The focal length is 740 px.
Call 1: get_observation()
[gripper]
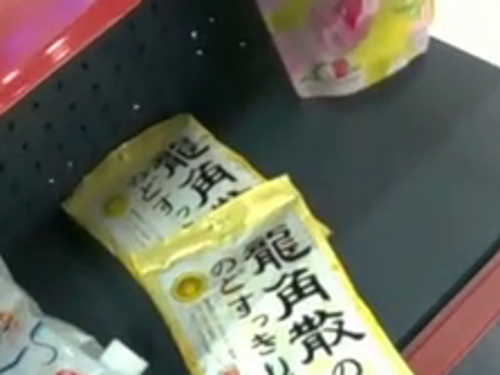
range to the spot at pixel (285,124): 25.0 inches
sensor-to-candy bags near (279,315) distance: 19.8 inches
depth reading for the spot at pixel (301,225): 21.5 inches
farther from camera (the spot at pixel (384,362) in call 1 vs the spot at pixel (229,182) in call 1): the spot at pixel (229,182) in call 1
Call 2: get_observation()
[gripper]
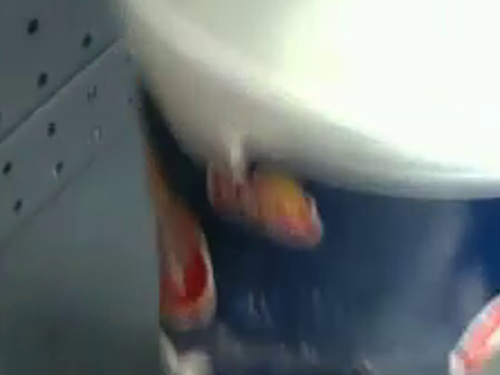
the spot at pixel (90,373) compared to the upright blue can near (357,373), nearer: the upright blue can near (357,373)
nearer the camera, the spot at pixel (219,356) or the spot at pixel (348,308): the spot at pixel (348,308)
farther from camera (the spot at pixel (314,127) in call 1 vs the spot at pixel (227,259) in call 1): the spot at pixel (314,127) in call 1
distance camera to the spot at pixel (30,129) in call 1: 22.2 inches
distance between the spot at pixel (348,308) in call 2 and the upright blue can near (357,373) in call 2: 0.7 inches
